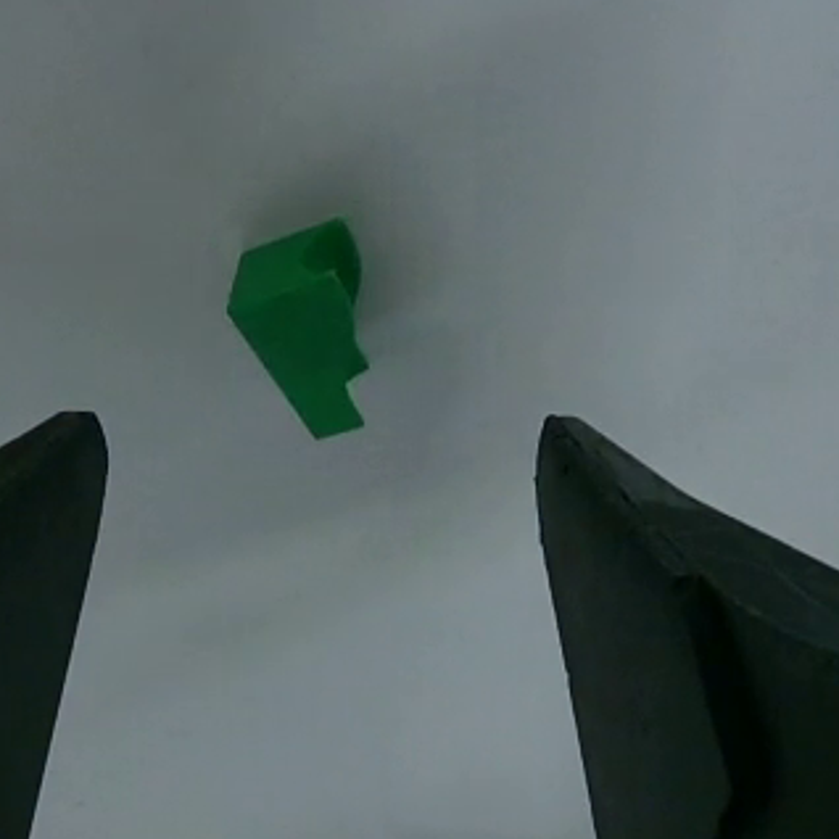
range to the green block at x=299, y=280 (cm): 16
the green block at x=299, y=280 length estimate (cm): 3
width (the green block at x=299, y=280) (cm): 2
